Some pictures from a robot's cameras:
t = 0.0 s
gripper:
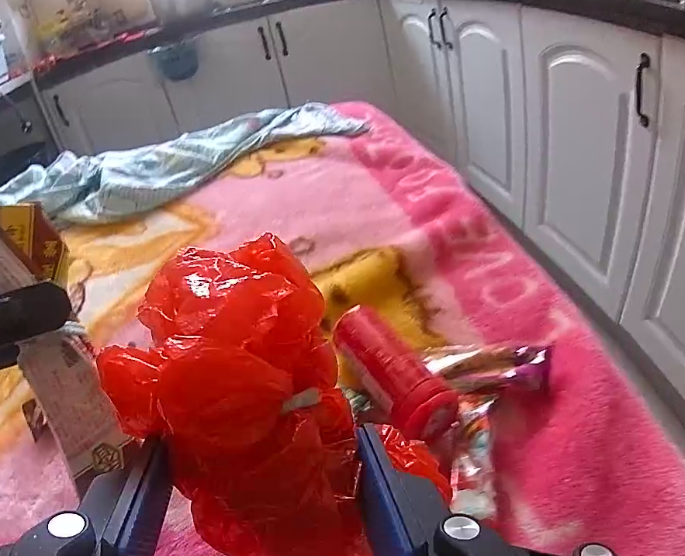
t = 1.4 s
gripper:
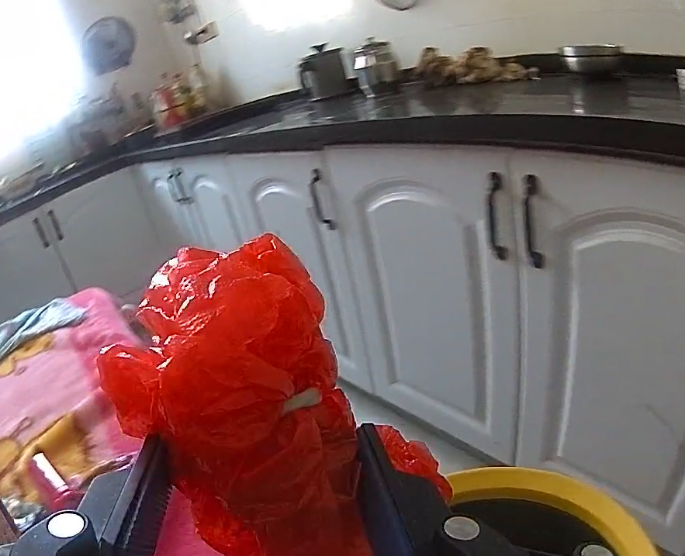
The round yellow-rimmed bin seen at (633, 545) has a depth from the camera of 10.4 in.
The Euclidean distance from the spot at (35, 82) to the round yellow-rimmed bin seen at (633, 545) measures 103.4 in.
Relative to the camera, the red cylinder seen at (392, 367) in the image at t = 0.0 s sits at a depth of 9.8 in.
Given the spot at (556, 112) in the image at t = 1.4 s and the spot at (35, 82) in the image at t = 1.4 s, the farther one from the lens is the spot at (35, 82) in the image at t = 1.4 s.
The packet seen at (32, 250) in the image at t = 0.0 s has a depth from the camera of 6.4 in.
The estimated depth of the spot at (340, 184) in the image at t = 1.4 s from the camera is 34.7 in.
